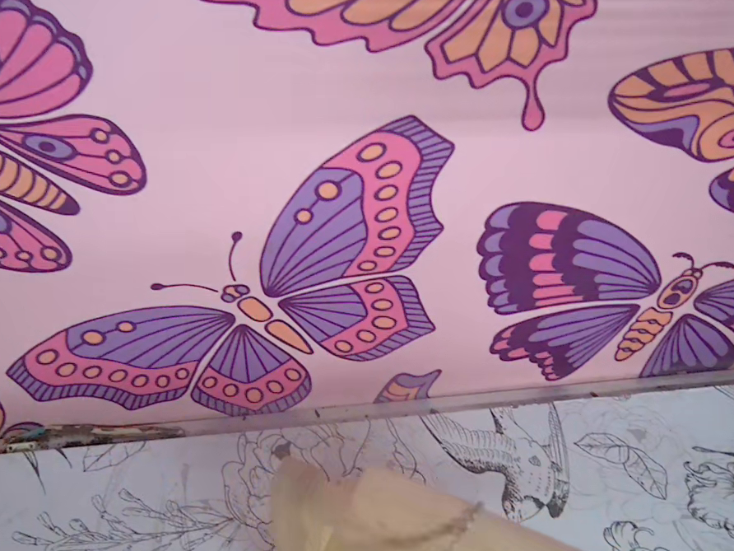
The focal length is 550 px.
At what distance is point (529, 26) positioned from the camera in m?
0.321

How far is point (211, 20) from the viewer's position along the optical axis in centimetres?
28.8

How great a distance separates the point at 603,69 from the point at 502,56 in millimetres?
65

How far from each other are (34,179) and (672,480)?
46.2 centimetres

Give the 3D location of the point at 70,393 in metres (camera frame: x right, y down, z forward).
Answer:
(-0.221, 0.083, 0.397)

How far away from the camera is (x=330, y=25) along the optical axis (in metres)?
0.301

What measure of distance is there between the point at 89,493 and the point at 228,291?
158mm

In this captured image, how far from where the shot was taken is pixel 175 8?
0.283 meters

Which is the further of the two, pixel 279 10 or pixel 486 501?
pixel 486 501

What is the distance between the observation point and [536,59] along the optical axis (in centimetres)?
33.1

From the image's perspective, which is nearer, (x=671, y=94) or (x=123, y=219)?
(x=123, y=219)

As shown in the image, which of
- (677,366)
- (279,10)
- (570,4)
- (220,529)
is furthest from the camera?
(677,366)

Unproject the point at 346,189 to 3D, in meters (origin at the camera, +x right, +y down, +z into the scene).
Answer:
(-0.015, -0.049, 0.353)

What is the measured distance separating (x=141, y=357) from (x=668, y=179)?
0.388 m

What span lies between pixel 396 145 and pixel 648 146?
0.169 metres

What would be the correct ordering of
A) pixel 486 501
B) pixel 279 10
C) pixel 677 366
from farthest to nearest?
pixel 677 366, pixel 486 501, pixel 279 10

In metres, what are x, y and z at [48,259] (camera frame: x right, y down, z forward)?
(-0.200, -0.009, 0.340)

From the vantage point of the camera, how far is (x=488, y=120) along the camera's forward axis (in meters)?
0.346

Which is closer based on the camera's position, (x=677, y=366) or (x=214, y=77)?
(x=214, y=77)

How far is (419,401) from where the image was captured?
462 mm

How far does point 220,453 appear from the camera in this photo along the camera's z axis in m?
0.388

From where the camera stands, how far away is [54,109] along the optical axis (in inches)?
11.65

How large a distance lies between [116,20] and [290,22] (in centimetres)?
8.6
